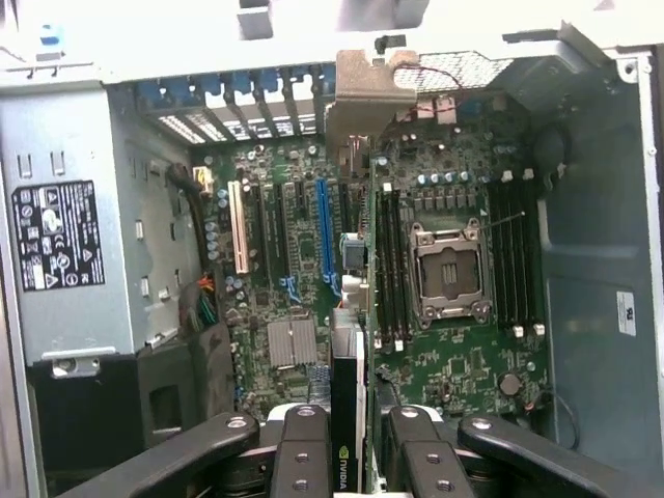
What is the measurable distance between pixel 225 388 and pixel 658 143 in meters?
0.357

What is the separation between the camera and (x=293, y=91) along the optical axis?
283 mm

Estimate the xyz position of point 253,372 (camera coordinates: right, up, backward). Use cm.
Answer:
(-7.5, -11.6, -39.6)

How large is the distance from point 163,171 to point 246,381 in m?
0.209

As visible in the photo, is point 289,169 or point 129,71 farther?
point 289,169

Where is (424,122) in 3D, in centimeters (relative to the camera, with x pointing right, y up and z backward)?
(8.9, 12.5, -38.8)

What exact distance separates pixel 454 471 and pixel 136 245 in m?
0.248

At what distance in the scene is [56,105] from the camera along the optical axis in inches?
9.61

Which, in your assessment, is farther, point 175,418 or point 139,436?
point 175,418

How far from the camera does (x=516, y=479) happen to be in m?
0.093

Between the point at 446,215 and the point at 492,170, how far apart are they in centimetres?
6.2

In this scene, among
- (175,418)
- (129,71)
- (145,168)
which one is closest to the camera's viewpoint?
(129,71)

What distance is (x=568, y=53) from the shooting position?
25.8 cm

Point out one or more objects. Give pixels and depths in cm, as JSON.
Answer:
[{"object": "empty CPU socket", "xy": [451, 272], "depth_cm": 39.4}, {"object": "small heatsink", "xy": [292, 340], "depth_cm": 39.1}]

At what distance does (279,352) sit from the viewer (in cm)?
39.0

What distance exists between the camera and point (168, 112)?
0.941ft

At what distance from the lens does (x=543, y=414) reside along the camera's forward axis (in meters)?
0.404

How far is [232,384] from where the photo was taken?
1.240 ft
